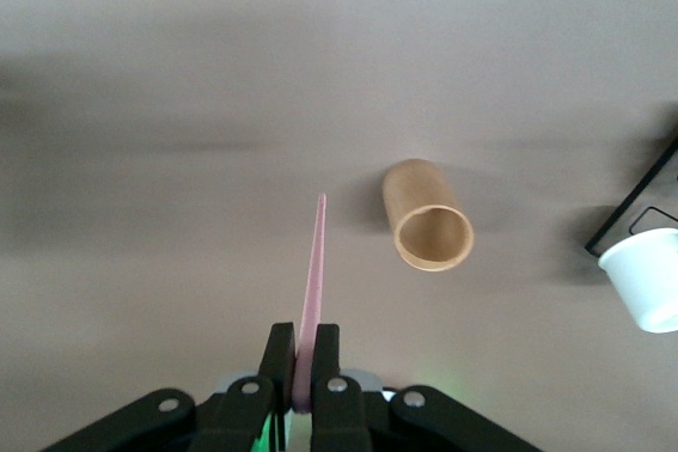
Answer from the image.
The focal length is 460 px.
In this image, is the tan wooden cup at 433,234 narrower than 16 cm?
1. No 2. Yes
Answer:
2
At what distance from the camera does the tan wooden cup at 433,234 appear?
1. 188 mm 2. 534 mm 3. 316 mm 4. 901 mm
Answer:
2
